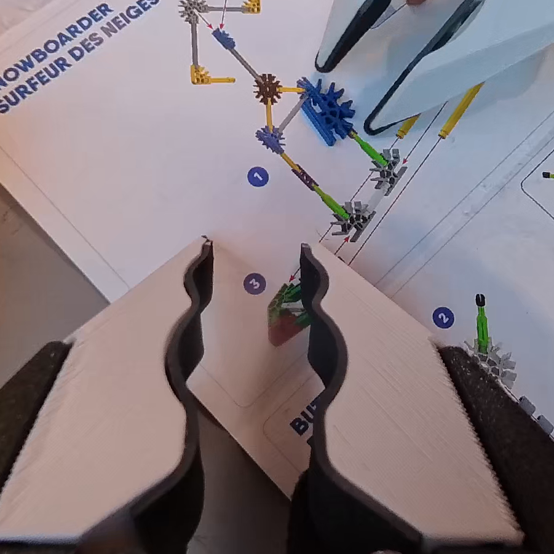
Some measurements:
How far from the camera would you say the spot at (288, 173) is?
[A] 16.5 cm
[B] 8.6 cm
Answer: A
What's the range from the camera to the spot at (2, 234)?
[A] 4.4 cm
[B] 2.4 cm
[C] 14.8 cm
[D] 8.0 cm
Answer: C
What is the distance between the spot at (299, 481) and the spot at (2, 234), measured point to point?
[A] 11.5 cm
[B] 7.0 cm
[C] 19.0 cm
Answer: A
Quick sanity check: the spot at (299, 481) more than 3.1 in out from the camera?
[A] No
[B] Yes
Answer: B
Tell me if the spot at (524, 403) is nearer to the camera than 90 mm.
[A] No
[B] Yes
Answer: A
